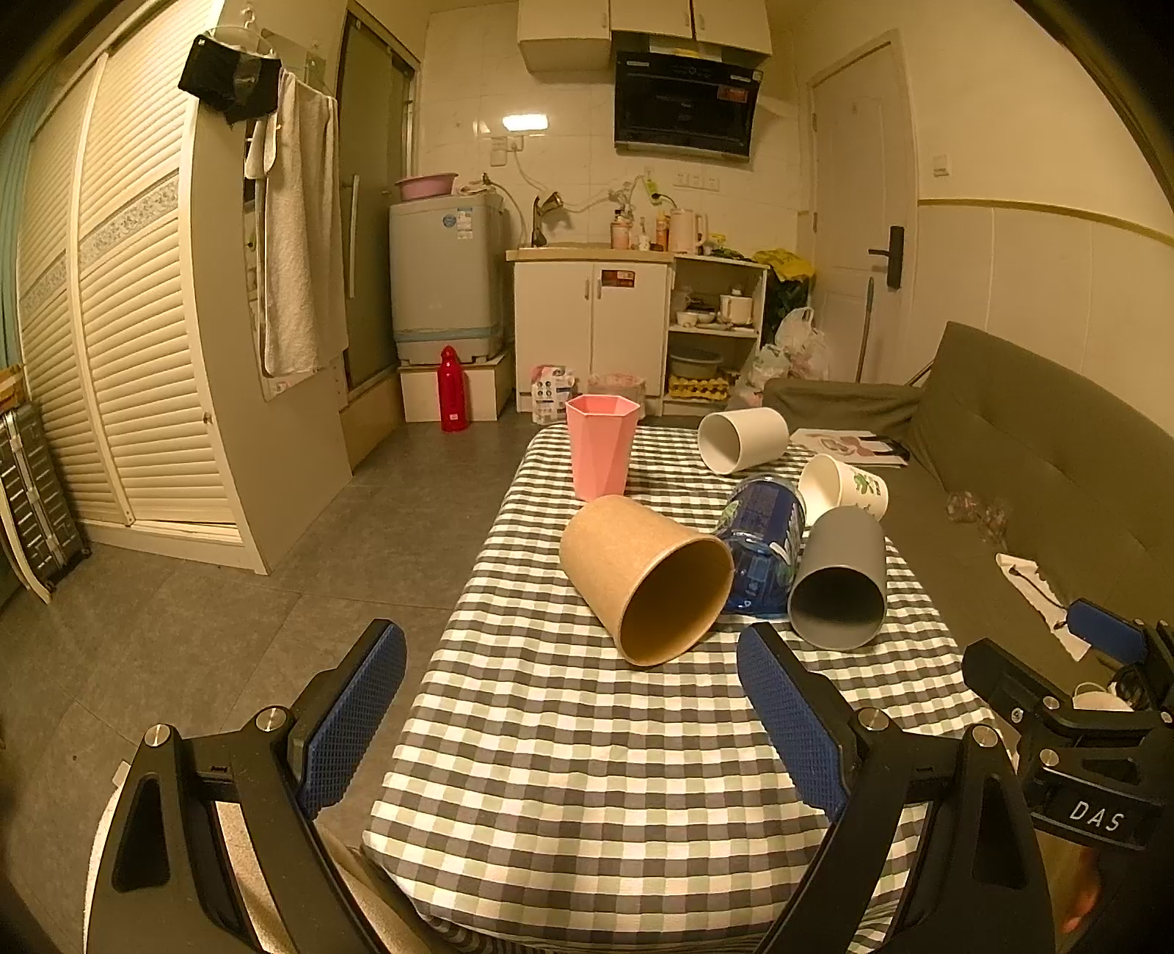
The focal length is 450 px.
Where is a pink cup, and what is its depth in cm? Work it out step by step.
Location: (599, 443)
Endpoints: (570, 448), (631, 448)
Apparent span = 631 - 570 = 61 px
Real span ≈ 5.7 cm
Distance = focal length · real span / apparent span = 450 · 5.7 / 61 = 42.0 cm
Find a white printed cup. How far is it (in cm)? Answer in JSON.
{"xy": [844, 489], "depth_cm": 36.2}
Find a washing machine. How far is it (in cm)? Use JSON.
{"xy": [444, 275], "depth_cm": 175.2}
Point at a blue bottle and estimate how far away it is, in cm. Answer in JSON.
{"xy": [762, 540], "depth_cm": 27.4}
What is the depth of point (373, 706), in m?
0.087
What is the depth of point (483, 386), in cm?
200.6
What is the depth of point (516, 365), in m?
2.084
